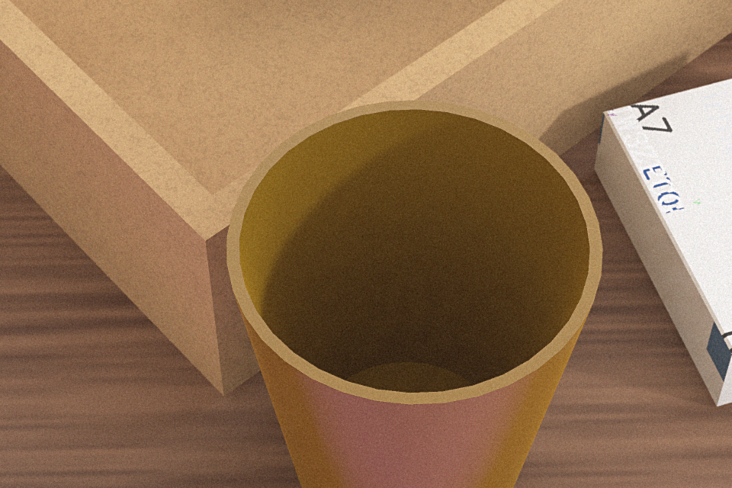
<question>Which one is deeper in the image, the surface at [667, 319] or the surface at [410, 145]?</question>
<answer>the surface at [667, 319]</answer>
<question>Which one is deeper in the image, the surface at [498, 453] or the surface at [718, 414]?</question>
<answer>the surface at [718, 414]</answer>
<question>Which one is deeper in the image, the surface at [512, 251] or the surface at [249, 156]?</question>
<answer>the surface at [249, 156]</answer>
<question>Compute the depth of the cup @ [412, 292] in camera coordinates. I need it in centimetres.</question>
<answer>50.7 centimeters</answer>
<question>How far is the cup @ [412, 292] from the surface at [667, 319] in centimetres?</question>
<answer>8.4 centimeters</answer>
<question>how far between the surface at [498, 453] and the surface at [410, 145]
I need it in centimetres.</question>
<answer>8.1 centimeters</answer>
